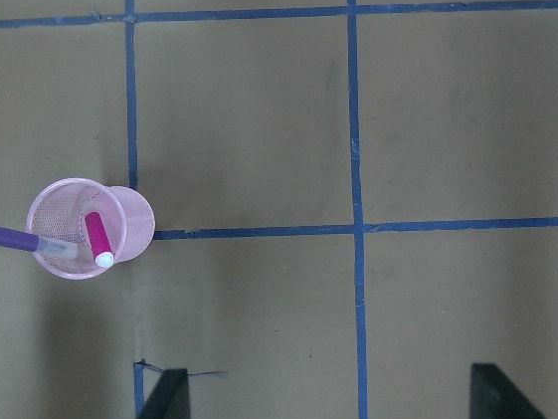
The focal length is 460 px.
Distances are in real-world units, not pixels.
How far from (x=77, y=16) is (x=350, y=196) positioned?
0.359m

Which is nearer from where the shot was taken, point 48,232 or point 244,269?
point 48,232

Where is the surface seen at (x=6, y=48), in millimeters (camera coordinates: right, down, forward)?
(-300, -178, 516)

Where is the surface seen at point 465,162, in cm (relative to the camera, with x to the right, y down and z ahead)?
(20.5, -5.1, 50.1)

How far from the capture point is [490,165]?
1.642 feet

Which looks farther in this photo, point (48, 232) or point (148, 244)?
point (148, 244)

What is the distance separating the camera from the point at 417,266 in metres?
0.504

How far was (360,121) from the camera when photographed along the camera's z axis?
19.87 inches

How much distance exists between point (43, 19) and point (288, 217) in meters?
0.347

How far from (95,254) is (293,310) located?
0.705 ft

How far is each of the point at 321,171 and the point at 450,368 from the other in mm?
259

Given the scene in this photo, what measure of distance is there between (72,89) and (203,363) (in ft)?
1.097

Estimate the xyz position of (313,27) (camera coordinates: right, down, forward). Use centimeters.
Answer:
(3.8, -19.9, 50.6)

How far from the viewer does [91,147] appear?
514 mm

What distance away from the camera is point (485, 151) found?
501 millimetres

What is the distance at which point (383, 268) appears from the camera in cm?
50.5

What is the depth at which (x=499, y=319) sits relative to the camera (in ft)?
1.644

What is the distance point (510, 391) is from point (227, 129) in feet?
1.401

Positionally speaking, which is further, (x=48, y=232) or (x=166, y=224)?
(x=166, y=224)

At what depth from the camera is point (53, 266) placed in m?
0.420

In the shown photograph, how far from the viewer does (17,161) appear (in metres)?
0.516
